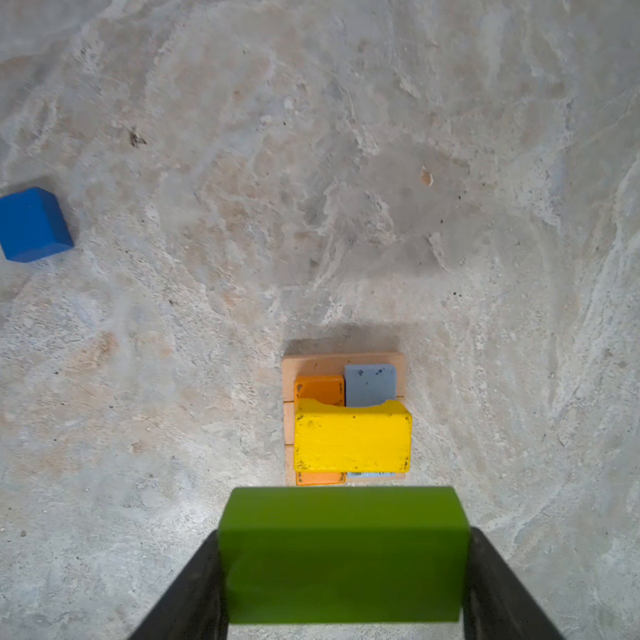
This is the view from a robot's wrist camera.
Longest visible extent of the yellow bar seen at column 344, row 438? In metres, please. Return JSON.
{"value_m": 0.06}
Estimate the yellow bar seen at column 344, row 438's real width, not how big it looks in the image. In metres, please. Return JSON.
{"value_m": 0.03}
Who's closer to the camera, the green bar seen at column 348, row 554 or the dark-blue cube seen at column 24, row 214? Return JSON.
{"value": "green bar"}
